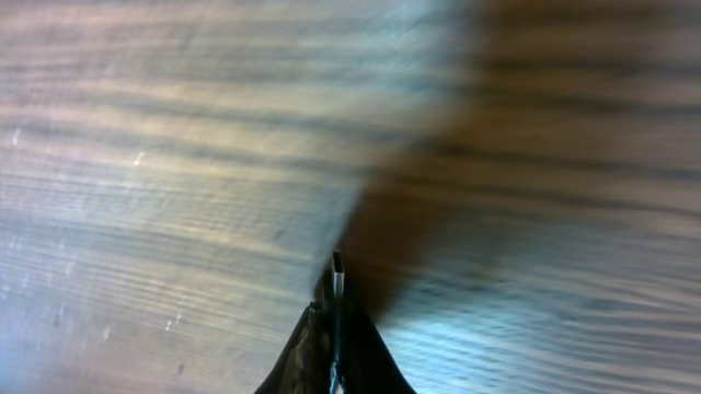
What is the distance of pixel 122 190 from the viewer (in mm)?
98

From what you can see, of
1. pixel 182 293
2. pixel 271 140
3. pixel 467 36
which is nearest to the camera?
pixel 467 36

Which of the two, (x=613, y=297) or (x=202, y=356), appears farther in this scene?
(x=202, y=356)

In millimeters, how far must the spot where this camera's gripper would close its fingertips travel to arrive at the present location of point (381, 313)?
10

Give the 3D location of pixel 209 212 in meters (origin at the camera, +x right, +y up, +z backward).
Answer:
(-0.036, -0.004, -0.092)

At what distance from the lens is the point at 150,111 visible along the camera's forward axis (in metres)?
0.080

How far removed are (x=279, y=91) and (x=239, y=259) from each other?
0.051 m

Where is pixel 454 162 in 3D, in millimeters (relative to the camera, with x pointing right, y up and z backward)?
(20, 6, -65)

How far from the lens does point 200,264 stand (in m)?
0.105

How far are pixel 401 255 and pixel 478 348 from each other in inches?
1.32

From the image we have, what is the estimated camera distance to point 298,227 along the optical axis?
0.085 m

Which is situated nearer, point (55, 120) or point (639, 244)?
point (639, 244)

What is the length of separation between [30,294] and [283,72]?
0.167 meters

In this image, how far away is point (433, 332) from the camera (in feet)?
0.297

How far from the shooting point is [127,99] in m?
0.080

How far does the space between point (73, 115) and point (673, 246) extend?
0.131 metres

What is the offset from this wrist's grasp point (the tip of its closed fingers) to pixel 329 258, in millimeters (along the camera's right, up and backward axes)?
(-4, 19, 7)

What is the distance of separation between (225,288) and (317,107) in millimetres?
68

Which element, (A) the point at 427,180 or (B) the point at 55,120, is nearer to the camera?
(A) the point at 427,180

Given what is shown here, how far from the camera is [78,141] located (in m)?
0.092

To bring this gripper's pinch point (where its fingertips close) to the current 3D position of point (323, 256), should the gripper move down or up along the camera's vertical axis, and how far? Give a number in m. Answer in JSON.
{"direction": "up", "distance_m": 0.020}

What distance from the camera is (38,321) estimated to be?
6.51 inches

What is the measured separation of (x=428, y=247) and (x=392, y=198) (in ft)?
0.047

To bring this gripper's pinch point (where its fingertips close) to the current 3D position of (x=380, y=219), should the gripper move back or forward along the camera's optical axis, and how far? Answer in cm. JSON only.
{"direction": "back", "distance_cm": 1.8}

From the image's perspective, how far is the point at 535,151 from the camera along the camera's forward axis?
2.36 inches

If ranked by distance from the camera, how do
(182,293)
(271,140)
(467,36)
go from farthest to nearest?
(182,293), (271,140), (467,36)

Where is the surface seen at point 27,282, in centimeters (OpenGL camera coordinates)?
(-13.3, -3.7, -14.7)
